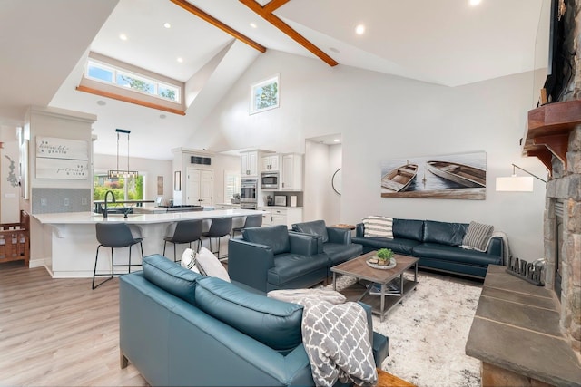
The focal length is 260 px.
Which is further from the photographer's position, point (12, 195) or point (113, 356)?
point (12, 195)

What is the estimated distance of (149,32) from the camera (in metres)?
5.82

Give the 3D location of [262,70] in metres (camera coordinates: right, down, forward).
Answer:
(-0.79, -3.54, 7.59)

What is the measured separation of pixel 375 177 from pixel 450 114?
170 centimetres

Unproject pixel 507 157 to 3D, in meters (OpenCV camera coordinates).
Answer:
(3.36, -0.56, 4.10)

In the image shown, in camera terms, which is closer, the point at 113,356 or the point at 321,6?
the point at 113,356

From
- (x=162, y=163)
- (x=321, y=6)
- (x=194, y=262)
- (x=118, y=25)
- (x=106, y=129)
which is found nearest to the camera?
(x=194, y=262)

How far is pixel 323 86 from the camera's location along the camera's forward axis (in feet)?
20.6

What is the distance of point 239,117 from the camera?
8.17 m

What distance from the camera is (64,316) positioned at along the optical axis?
2.64 m

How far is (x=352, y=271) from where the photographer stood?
290cm

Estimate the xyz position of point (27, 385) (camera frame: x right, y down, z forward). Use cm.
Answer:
(-173, 126, 174)

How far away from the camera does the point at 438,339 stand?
2.32 metres

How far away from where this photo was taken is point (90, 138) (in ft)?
15.8

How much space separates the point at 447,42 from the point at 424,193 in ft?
8.08

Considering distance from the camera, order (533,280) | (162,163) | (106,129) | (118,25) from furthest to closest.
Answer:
(162,163) → (106,129) → (118,25) → (533,280)

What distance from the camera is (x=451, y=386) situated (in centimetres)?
178

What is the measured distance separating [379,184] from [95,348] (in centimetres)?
493

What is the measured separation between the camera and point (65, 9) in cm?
254

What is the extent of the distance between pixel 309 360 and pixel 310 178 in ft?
19.3

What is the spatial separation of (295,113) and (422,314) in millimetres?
5400

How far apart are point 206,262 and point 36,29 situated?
299cm

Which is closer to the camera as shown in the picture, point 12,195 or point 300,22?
point 300,22
